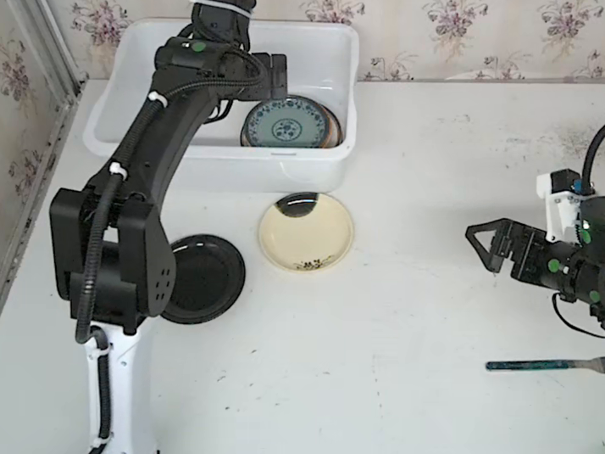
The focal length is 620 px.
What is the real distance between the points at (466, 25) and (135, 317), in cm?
86.5
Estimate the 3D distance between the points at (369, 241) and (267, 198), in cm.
18.9
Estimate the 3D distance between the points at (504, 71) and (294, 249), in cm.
60.3
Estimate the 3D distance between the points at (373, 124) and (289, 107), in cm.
16.6
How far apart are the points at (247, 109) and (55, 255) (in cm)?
59.5
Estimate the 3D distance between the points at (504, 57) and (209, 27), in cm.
71.1
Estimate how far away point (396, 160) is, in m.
1.12
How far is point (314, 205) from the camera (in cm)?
104.2
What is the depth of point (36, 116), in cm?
115.3
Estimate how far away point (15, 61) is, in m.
1.09
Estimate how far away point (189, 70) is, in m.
0.67
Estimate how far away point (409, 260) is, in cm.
97.9
